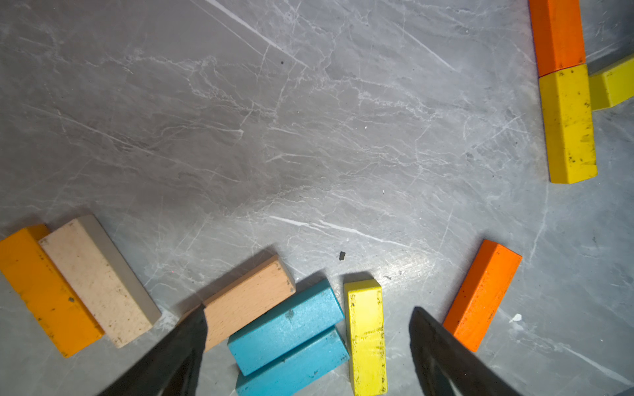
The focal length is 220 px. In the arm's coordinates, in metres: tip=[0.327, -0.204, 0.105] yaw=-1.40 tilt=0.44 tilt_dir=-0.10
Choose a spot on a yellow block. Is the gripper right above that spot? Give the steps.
Yellow block: at (364, 293)
Where the gripper would land: (297, 253)
Gap right in the image ≈ 0.053 m
Gap up in the image ≈ -0.028 m
Image right, in the arm's axes = (cos(yaw), sin(yaw)) = (cos(-1.40), sin(-1.40)) = (0.170, -0.985)
Image up, in the arm's axes = (-sin(yaw), cos(yaw)) = (0.985, 0.170)
Move = gap right × image right + gap up × image up = 0.053 × (0.170, -0.985) + (-0.028) × (0.985, 0.170) = (-0.019, -0.057) m
Target = tip + move = (0.327, -0.204) + (-0.019, -0.057) = (0.308, -0.261) m
Length of the move = √((-0.019)² + (-0.057)²) = 0.060 m
Lined up (within 0.02 m)? 0.060 ≥ 0.02, so no
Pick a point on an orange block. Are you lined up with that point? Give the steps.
Orange block: at (496, 263)
Where the gripper would land: (297, 253)
Gap right in the image ≈ 0.171 m
Gap up in the image ≈ -0.010 m
Image right, in the arm's axes = (cos(yaw), sin(yaw)) = (cos(-1.40), sin(-1.40)) = (0.170, -0.985)
Image up, in the arm's axes = (-sin(yaw), cos(yaw)) = (0.985, 0.170)
Move = gap right × image right + gap up × image up = 0.171 × (0.170, -0.985) + (-0.010) × (0.985, 0.170) = (0.019, -0.170) m
Target = tip + move = (0.327, -0.204) + (0.019, -0.170) = (0.346, -0.374) m
Length of the move = √(0.019² + (-0.170)²) = 0.171 m
Lined up (within 0.02 m)? 0.171 ≥ 0.02, so no
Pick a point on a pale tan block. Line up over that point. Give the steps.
Pale tan block: at (84, 254)
Where the gripper would land: (297, 253)
Gap right in the image ≈ -0.148 m
Gap up in the image ≈ 0.009 m
Image right, in the arm's axes = (cos(yaw), sin(yaw)) = (cos(-1.40), sin(-1.40)) = (0.170, -0.985)
Image up, in the arm's axes = (-sin(yaw), cos(yaw)) = (0.985, 0.170)
Move = gap right × image right + gap up × image up = -0.148 × (0.170, -0.985) + 0.009 × (0.985, 0.170) = (-0.016, 0.147) m
Target = tip + move = (0.327, -0.204) + (-0.016, 0.147) = (0.311, -0.057) m
Length of the move = √((-0.016)² + 0.147²) = 0.148 m
Lined up to begin with (within 0.02 m)? 0.148 ≥ 0.02, so no
